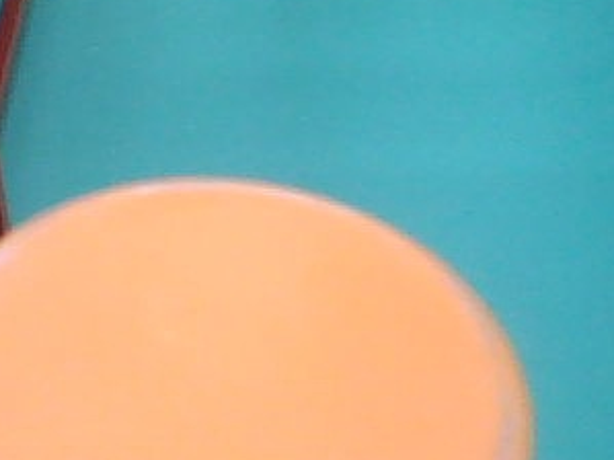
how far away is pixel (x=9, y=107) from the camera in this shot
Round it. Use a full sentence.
In this image, the depth of pixel (x=9, y=107) is roughly 1.8 metres.
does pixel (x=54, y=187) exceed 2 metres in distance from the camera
No.
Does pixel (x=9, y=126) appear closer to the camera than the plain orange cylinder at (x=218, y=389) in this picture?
No.
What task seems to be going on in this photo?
The task isn't clear, though the camera may be close to an object in order to handle it.
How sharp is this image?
It is soft and somewhat blurry, with little fine detail.
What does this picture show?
A smooth, light orange object with a rounded edge fills the lower part of the view against a plain teal surface, with a thin dark red strip at the left edge.
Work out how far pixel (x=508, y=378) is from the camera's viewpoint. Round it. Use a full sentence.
Pixel (x=508, y=378) appears at a camera distance of 0.1 metres.
